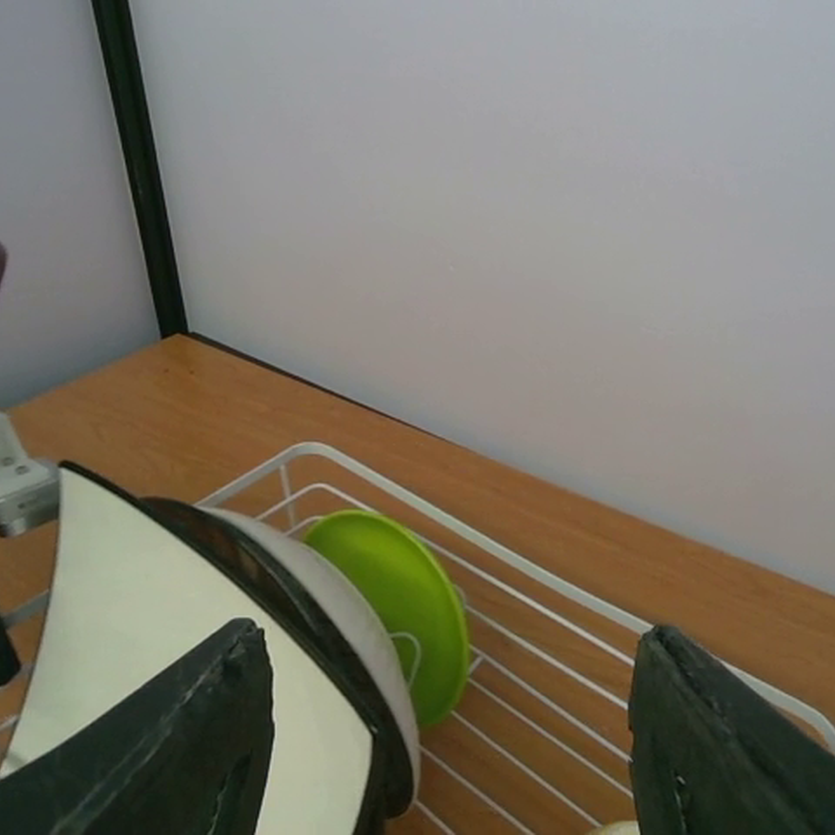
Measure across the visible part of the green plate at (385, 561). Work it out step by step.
True span ~ 13.1 cm
Edges: (346, 511), (461, 693)
Span in pixels = sqrt((461 - 346)**2 + (693 - 511)**2) = 215 px
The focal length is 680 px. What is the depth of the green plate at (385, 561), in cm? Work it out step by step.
Distance = focal length * true span / span in pixels = 680 * 13.1 / 215 = 41.4 cm
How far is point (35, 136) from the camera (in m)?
0.752
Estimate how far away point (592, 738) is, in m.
0.462
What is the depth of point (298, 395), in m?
0.814
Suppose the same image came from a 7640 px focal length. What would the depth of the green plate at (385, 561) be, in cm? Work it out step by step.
Distance = focal length * true span / span in pixels = 7640 * 13.1 / 215 = 465.5 cm
